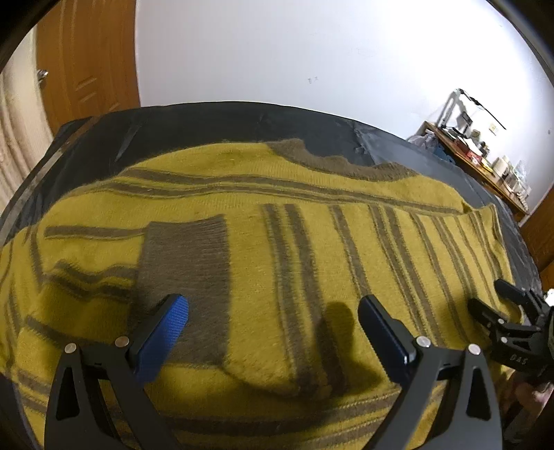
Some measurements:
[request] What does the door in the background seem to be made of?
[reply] Brown wood
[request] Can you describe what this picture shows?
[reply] A mustard-coloured garment with dark stripes lies on a dark-covered surface, with black and blue gripper fingers in front and a hand holding a black device at the right.
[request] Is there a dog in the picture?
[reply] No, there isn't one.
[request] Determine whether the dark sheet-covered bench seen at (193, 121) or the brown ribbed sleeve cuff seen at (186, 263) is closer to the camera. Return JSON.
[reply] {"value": "brown ribbed sleeve cuff"}
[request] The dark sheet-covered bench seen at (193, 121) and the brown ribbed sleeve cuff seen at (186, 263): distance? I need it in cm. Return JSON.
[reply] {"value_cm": 22.6}
